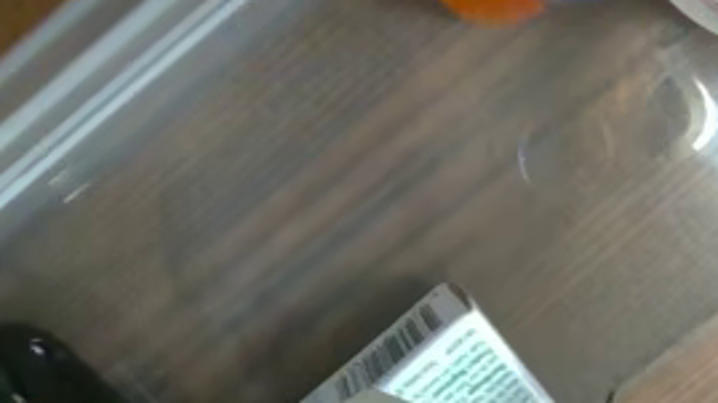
Where along the depth axis is the spot at (x=479, y=6), counting from the camera? I need it in m. Format: JSON
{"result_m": 0.162}

Any idea how far the spot at (x=527, y=116) is from the spot at (x=38, y=86)? I need it in m. Format: JSON
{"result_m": 0.100}

Would you say the spot at (x=596, y=257) sits under 0.4 metres away from the camera? Format: JSON
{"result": true}

Depth of the spot at (x=527, y=116) from the viewer? I need it in m. Format: JSON
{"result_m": 0.186}

Range to the spot at (x=113, y=254)? I need it in m. Format: JSON
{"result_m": 0.186}

is the spot at (x=225, y=177) closer than 0.09 metres to the camera
Format: JSON
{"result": false}

